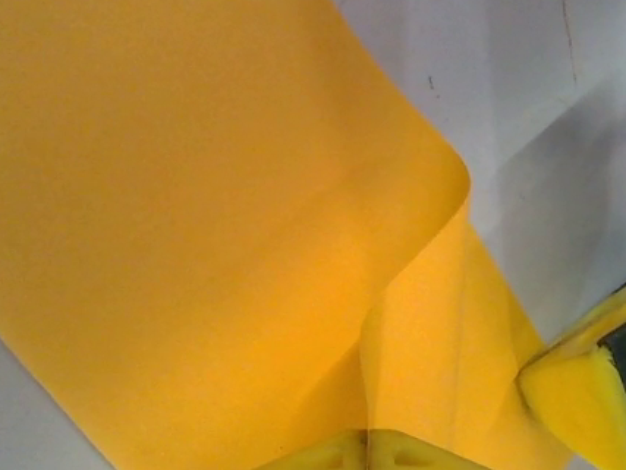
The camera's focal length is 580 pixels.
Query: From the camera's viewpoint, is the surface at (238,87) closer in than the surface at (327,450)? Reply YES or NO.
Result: NO.
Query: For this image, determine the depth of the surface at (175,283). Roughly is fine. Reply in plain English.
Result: Close to 11 cm.
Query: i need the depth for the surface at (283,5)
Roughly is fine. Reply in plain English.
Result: 13 cm.
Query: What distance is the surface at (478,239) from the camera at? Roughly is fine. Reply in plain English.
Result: It's about 15 cm away.
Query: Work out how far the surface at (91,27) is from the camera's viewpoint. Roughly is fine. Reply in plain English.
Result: Roughly 11 cm from the viewpoint.
